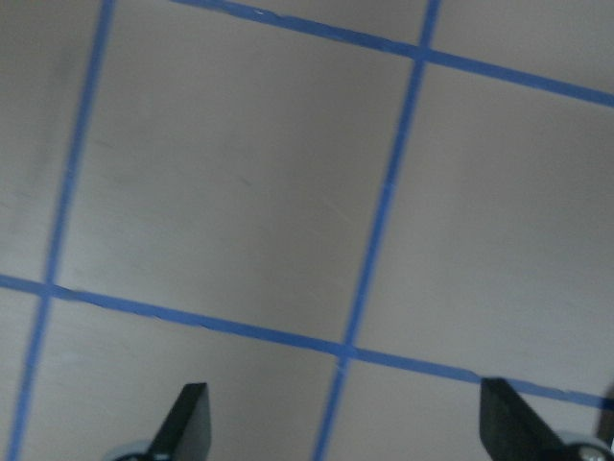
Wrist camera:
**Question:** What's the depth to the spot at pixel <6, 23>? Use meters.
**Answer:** 0.322 meters.

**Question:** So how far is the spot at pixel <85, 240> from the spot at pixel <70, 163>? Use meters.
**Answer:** They're about 0.059 meters apart.

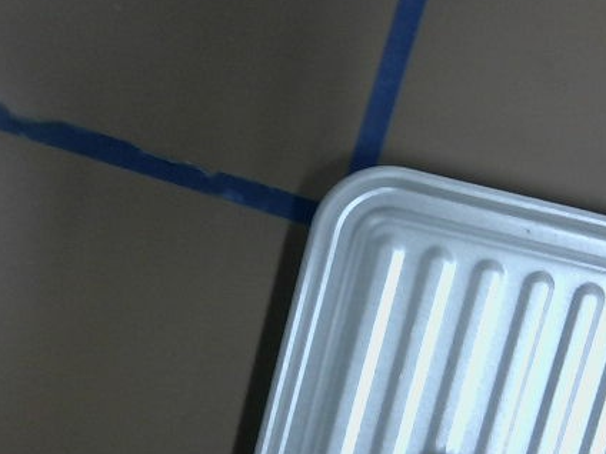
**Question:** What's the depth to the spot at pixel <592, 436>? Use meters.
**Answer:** 0.234 meters.

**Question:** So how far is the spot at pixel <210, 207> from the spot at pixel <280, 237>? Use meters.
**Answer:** They're about 0.027 meters apart.

